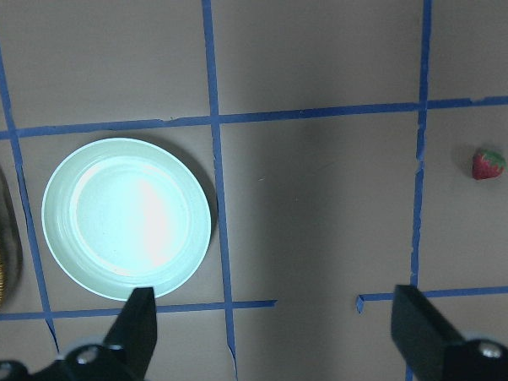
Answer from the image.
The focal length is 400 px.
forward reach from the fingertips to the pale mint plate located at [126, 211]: 31.1 cm.
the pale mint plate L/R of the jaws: Left.
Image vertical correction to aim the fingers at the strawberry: Up.
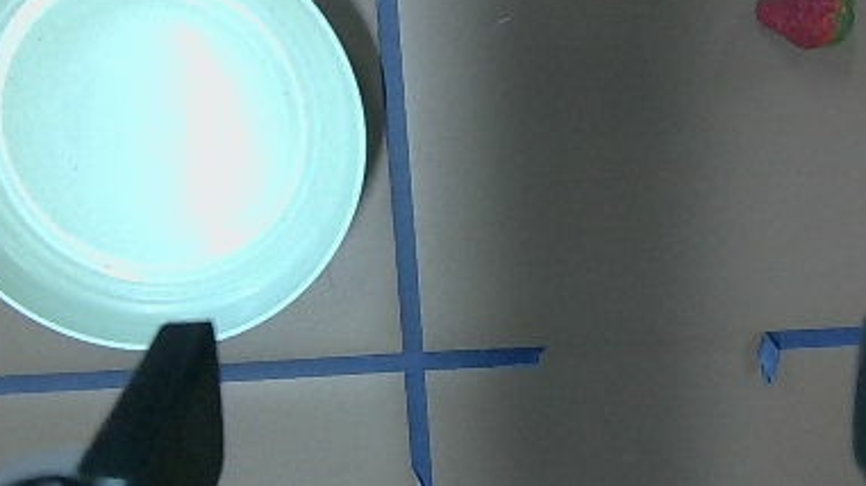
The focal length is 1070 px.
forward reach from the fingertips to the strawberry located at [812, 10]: 29.2 cm.
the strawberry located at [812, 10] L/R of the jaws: Right.
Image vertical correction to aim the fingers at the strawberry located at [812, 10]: Up.
